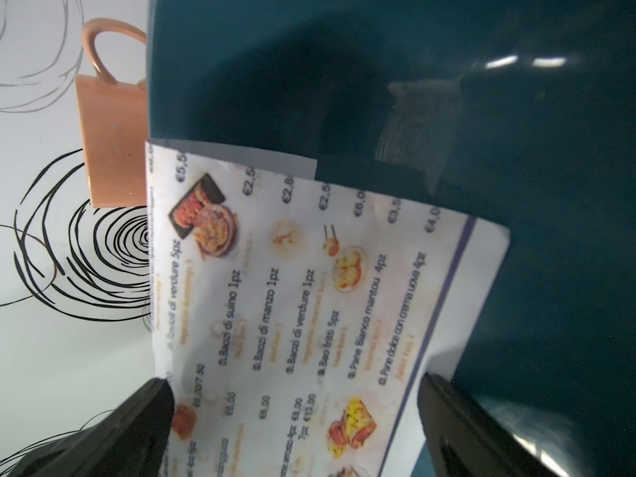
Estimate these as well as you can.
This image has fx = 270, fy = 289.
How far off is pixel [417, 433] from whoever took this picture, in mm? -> Approximately 98 mm
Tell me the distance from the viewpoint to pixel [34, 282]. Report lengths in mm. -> Approximately 367 mm
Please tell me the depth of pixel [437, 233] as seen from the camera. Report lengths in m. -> Approximately 0.081 m
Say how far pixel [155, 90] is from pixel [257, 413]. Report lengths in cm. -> Approximately 11.7 cm
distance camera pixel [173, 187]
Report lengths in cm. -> Approximately 7.2 cm
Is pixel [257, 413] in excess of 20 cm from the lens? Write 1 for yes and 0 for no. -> 0
